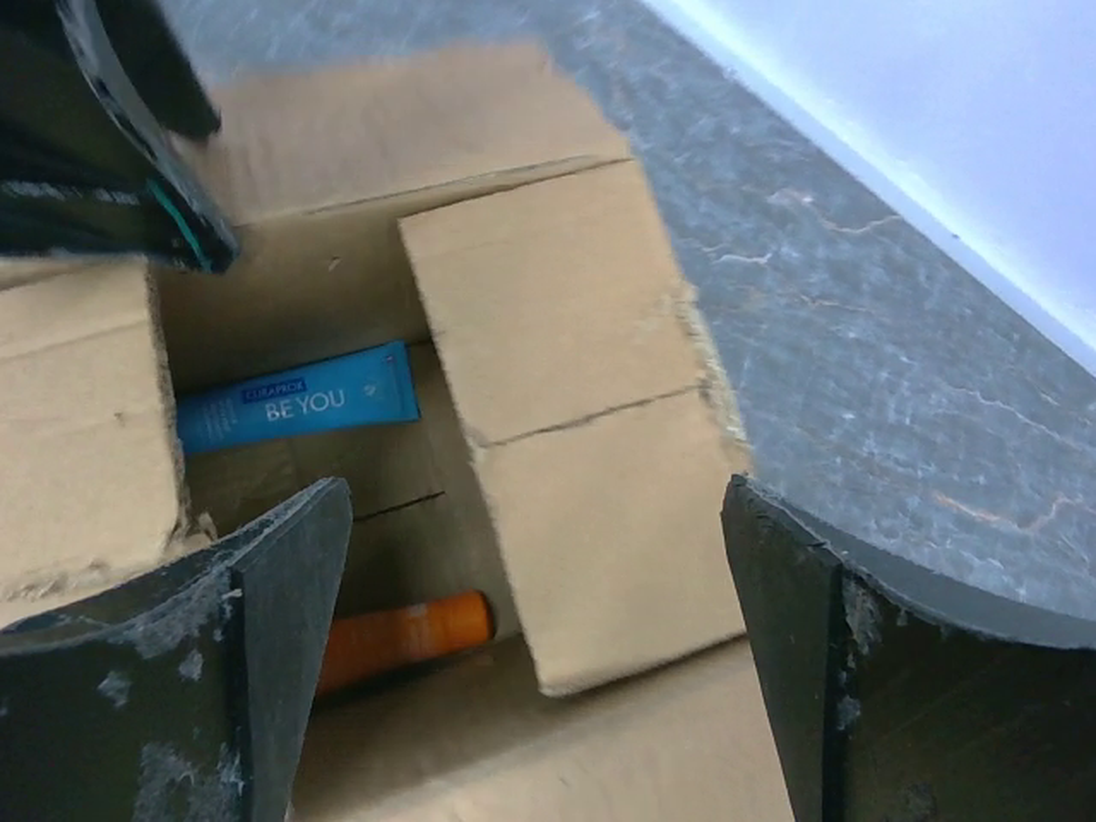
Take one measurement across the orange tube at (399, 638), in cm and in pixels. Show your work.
True span ≈ 2.7 cm
Opposite edges: (390, 611), (407, 663)
Apparent span = √((407 - 390)² + (663 - 611)²) = 55 px
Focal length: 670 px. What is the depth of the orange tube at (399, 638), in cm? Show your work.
Distance from the camera = focal length × true span / apparent span = 670 × 2.7 / 55 = 32.9 cm
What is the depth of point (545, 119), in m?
0.242
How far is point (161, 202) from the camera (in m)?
0.177
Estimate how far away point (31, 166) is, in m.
0.155
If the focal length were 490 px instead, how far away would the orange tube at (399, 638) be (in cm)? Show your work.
Distance from the camera = focal length × true span / apparent span = 490 × 2.7 / 55 = 24.1 cm
